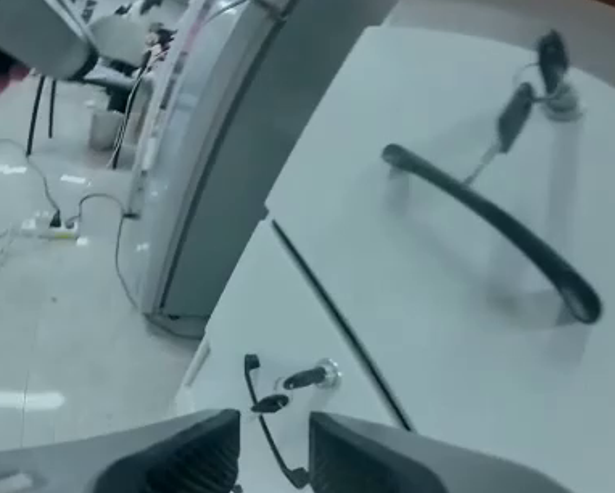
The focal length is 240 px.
The image puts the black bar handle at [499, 219] at a depth of 0.072 meters.
The image puts point [503, 294] at a depth of 0.079 meters.
The image puts point [152, 168] at a depth of 0.667 meters.
The image puts point [272, 129] at a depth of 0.401 meters.
The image puts point [181, 266] at a depth of 0.475 meters.
The image puts point [160, 107] at a depth of 0.697 meters.
Point [321, 266] appears at a camera distance of 0.151 meters.
Point [498, 252] has a depth from the camera of 0.084 meters.
